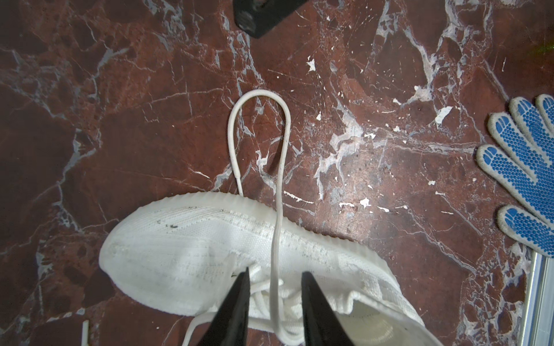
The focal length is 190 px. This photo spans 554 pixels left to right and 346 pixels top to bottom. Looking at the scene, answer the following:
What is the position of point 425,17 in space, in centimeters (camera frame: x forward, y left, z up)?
(22.1, -17.1, 16.5)

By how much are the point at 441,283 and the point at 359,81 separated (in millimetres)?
221

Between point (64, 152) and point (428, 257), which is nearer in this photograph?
point (64, 152)

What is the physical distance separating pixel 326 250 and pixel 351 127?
4.67 inches

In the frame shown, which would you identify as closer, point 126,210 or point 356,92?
point 126,210

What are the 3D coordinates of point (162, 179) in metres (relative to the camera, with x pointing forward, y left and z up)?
(0.174, 0.102, -0.006)

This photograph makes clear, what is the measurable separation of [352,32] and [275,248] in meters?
0.219

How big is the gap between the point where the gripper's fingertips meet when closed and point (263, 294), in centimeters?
4.5

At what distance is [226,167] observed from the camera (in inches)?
7.20

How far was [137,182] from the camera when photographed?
0.171 m

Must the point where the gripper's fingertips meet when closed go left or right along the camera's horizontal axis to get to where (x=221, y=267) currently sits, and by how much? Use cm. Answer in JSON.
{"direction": "left", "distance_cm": 3.9}

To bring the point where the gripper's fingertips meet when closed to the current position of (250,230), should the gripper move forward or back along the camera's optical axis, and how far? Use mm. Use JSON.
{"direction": "forward", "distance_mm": 60}

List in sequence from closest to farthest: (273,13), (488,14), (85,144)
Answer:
(273,13) → (85,144) → (488,14)

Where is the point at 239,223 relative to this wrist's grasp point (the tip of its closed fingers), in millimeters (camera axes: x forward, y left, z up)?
(60, 28, 13)

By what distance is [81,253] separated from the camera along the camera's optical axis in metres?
0.163

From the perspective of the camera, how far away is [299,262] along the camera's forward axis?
0.151 meters

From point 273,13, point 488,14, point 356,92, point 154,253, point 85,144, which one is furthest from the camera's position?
point 488,14

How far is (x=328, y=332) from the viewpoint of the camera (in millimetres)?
60

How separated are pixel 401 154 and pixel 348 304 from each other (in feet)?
0.523

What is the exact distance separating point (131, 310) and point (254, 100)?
20.5cm

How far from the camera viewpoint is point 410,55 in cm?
21.6

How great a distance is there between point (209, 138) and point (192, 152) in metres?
0.019

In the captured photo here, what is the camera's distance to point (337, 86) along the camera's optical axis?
20.2 centimetres

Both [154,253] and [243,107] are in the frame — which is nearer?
[154,253]

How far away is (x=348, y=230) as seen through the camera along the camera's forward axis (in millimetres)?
197

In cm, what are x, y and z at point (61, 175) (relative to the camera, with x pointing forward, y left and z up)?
(16.3, 18.1, -0.2)

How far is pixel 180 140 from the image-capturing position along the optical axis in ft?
0.583
